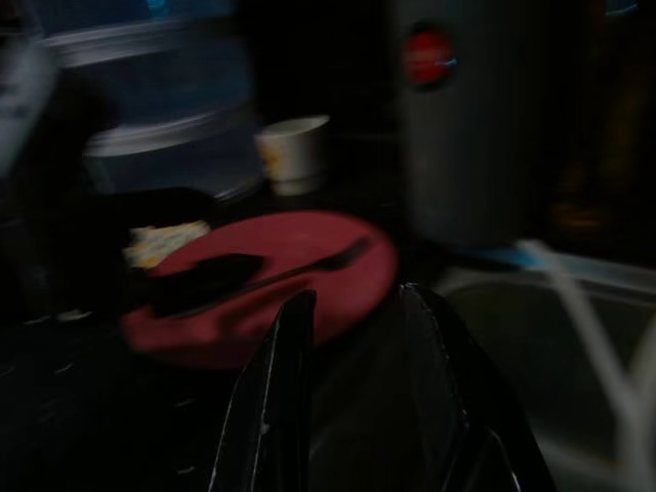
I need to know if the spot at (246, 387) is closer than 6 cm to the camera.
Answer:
No
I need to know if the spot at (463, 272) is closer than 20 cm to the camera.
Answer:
No
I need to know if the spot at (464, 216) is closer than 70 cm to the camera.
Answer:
Yes
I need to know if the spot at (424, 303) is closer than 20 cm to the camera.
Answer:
Yes
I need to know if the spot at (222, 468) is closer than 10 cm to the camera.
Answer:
Yes
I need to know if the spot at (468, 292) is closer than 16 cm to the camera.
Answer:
No
